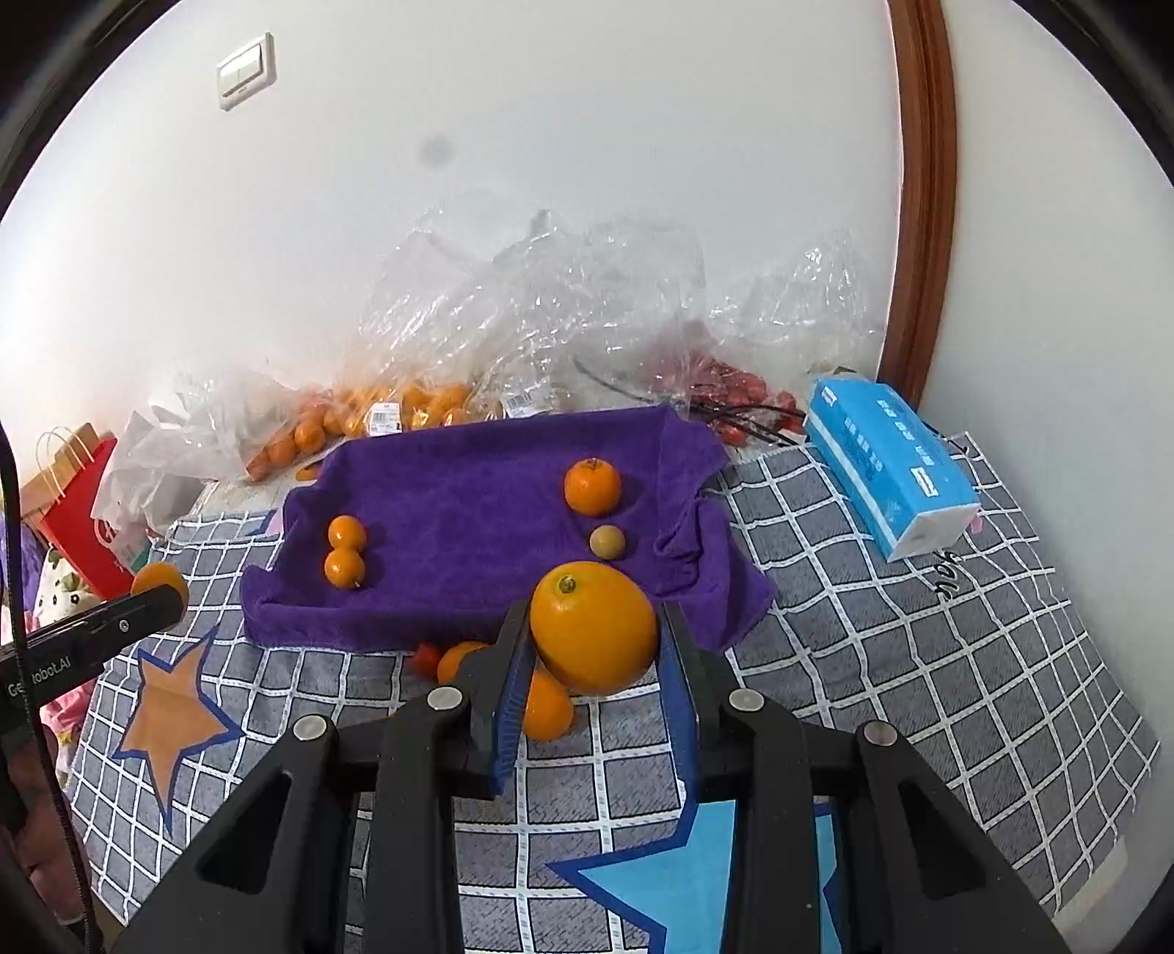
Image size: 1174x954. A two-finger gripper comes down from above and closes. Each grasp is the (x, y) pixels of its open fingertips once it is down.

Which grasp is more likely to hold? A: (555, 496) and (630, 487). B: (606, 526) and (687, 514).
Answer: A

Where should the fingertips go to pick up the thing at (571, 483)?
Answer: [[545, 499], [644, 498]]

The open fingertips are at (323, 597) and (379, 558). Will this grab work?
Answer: Yes

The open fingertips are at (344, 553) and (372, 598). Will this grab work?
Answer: No

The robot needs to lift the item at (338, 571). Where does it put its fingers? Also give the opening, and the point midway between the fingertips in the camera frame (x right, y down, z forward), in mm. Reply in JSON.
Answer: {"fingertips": [[327, 586], [374, 567]], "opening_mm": 44, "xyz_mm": [-189, 60, 310]}

